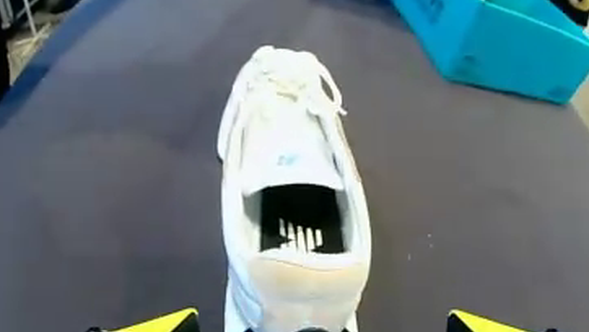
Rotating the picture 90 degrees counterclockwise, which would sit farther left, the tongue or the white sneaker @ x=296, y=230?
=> the tongue
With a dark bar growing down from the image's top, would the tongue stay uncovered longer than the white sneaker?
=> no
